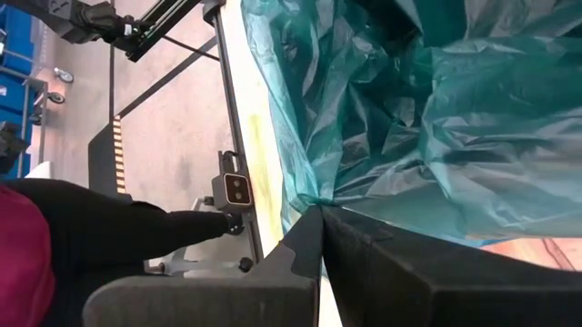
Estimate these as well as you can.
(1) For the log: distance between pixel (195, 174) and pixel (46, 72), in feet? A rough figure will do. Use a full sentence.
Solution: The estimated distance from pixel (46, 72) to pixel (195, 174) is 10 feet.
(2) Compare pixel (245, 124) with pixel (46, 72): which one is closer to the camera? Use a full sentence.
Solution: Between pixel (245, 124) and pixel (46, 72), the one closer to the camera is pixel (245, 124).
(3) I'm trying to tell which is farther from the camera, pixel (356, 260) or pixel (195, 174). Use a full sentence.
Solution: Of the pair pixel (356, 260) and pixel (195, 174), the one farther out is pixel (195, 174).
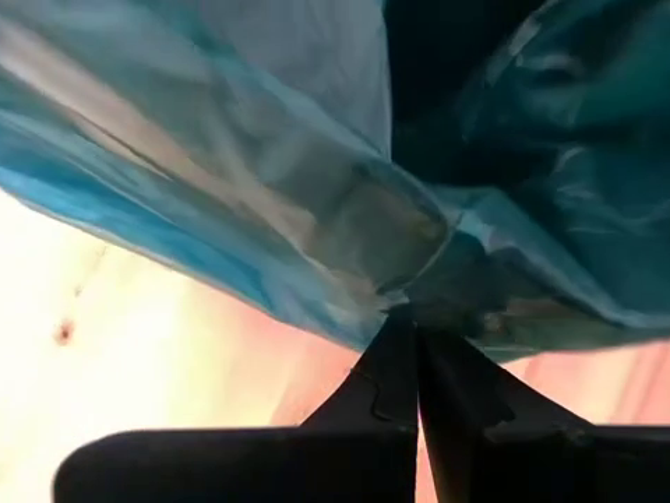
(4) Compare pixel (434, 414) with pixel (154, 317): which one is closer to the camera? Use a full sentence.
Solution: Between pixel (434, 414) and pixel (154, 317), the one closer to the camera is pixel (434, 414).
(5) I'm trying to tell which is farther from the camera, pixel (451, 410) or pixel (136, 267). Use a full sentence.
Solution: Of the pair pixel (451, 410) and pixel (136, 267), the one farther out is pixel (136, 267).
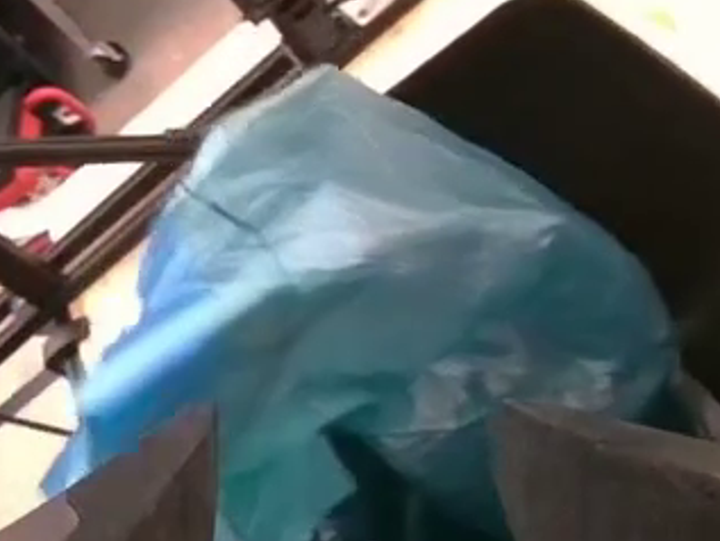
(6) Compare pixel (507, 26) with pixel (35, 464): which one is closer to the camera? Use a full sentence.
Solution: Between pixel (507, 26) and pixel (35, 464), the one closer to the camera is pixel (507, 26).
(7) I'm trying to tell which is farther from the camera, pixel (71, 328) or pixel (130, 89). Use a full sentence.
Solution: Of the pair pixel (71, 328) and pixel (130, 89), the one farther out is pixel (130, 89).
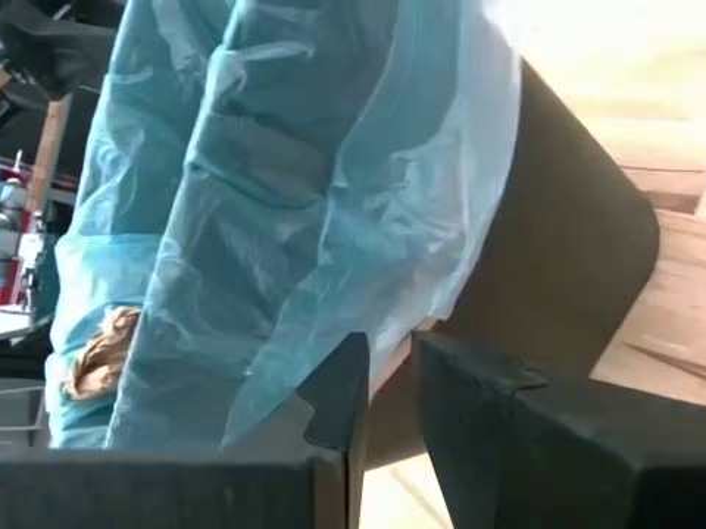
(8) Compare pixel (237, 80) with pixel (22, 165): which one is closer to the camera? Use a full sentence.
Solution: Between pixel (237, 80) and pixel (22, 165), the one closer to the camera is pixel (237, 80).
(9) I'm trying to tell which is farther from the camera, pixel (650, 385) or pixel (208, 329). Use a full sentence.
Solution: Of the pair pixel (650, 385) and pixel (208, 329), the one farther out is pixel (650, 385).
